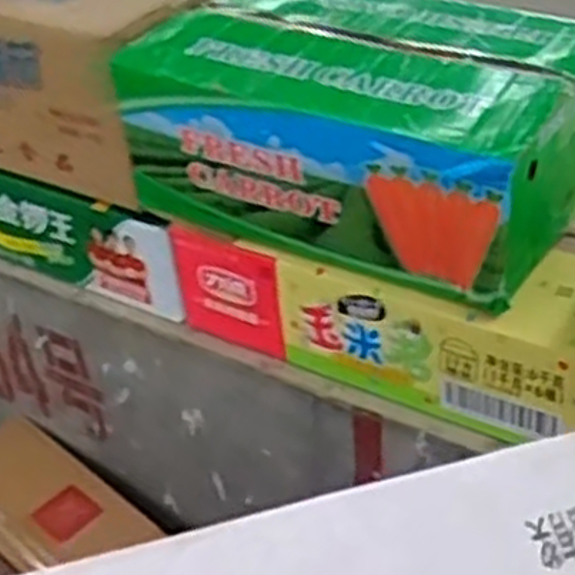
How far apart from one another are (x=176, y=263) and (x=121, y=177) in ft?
0.338

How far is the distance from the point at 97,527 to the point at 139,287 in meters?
0.356

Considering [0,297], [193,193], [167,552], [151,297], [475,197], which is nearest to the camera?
[167,552]

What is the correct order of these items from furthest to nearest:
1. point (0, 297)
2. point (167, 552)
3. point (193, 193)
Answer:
point (0, 297) → point (193, 193) → point (167, 552)

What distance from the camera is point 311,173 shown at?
0.845 m

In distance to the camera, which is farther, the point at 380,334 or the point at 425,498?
the point at 380,334

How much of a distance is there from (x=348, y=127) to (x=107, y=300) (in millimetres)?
447

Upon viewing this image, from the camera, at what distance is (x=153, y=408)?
1165mm

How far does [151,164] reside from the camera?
3.155 ft

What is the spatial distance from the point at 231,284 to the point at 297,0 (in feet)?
0.950

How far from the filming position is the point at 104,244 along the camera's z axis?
1.084m

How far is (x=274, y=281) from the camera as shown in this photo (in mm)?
948

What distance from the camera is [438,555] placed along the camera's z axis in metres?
0.417

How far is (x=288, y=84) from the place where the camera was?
83.2 cm

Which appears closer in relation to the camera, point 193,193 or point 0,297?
point 193,193

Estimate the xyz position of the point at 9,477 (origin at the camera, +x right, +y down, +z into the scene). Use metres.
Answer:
(-0.356, 0.243, 1.308)

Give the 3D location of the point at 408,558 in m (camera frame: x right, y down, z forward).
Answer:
(0.051, 0.113, 0.412)

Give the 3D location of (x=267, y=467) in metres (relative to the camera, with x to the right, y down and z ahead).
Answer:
(-0.021, 0.198, 1.100)

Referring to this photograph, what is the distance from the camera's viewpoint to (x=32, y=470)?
4.352 feet

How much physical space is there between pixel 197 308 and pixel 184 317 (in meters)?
0.027

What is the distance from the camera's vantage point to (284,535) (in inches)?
15.97

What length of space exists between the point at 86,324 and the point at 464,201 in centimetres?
55.8

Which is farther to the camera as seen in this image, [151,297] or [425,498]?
[151,297]
